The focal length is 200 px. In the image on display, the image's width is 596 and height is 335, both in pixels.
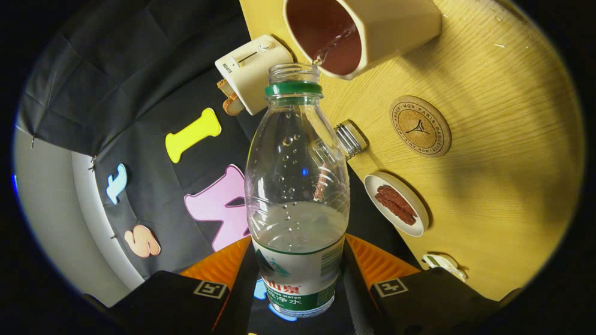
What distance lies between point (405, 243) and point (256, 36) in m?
0.92

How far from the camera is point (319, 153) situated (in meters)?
0.09

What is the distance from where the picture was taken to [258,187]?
9.6cm

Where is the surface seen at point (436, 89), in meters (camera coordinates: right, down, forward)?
(0.147, -0.092, 0.154)

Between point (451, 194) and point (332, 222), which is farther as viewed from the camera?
point (451, 194)

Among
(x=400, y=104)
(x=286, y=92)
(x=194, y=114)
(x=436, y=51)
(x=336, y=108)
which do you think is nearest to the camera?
(x=286, y=92)

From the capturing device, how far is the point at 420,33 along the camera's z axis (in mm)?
87

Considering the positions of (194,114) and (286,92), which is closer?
(286,92)

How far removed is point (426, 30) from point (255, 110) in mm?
458

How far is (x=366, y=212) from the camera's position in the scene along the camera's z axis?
23.91 inches

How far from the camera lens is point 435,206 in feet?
0.95

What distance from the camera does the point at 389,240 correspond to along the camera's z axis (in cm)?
58.3

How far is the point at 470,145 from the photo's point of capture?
155 mm

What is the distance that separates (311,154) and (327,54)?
10.3 cm

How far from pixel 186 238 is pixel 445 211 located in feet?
2.88

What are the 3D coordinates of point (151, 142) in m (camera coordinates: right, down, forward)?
(-0.759, -0.135, 0.802)

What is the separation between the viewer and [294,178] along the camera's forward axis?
9.3 cm

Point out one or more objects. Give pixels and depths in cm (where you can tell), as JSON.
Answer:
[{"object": "clear water bottle", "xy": [297, 197]}, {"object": "cream cup", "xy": [360, 26], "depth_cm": 6.9}, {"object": "worktop", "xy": [501, 113]}, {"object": "cork coaster", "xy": [420, 126], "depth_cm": 21.3}]
